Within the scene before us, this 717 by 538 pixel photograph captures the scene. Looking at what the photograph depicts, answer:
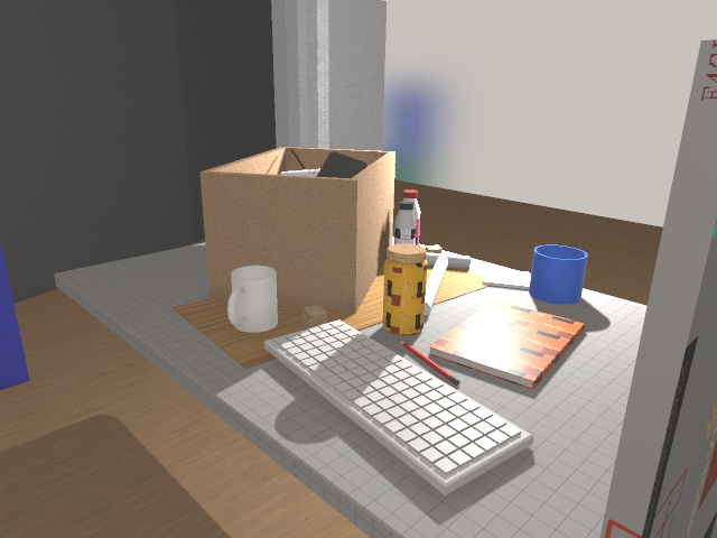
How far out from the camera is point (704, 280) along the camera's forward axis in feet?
0.813

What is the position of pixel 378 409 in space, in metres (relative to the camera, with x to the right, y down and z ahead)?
(0.022, 0.156, 0.603)

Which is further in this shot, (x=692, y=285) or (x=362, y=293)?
(x=362, y=293)

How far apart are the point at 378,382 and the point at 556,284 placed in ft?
1.447

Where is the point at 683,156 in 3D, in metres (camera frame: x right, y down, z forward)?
(0.143, -0.050, 0.239)

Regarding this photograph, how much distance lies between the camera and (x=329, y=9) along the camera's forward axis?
97.47 inches

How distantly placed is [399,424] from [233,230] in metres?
0.463

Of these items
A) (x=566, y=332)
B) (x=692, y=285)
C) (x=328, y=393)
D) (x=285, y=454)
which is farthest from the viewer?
(x=566, y=332)

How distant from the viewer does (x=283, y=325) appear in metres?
0.847

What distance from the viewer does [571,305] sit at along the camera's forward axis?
0.946 metres

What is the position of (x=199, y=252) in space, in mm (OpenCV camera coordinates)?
(-351, -36, 1202)

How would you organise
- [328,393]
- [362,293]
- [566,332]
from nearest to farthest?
1. [328,393]
2. [566,332]
3. [362,293]

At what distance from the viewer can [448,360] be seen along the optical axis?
750 millimetres

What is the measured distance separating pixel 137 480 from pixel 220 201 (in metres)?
1.194

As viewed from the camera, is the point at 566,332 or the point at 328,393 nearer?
the point at 328,393

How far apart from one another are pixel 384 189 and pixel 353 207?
10.05 inches

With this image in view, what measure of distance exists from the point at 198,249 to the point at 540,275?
0.735m

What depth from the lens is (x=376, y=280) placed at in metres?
1.045

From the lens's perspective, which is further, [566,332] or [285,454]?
[566,332]

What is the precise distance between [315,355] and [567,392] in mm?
324

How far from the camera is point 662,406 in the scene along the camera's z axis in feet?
0.883

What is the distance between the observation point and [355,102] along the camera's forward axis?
8.934 ft

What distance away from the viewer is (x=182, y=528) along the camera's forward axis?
150.1cm
